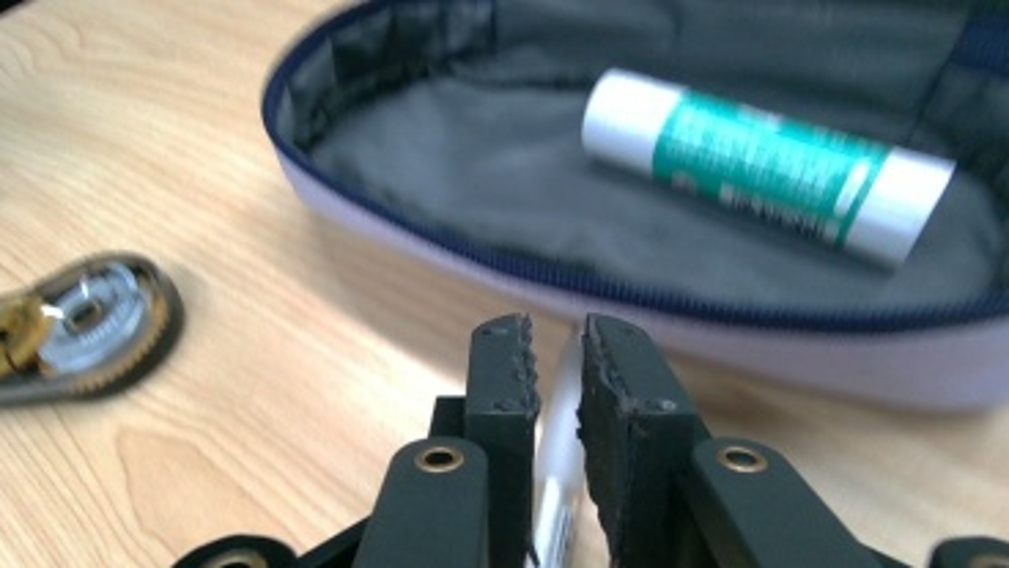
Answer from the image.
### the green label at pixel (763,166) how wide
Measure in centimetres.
~2.5 cm

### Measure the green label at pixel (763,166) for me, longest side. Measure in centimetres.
~5.5 cm

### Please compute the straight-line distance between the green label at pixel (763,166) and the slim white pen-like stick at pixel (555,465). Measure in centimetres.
~9.5 cm

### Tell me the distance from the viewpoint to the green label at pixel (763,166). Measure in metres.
~0.156 m

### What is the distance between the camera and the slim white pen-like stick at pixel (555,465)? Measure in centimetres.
~13.8 cm

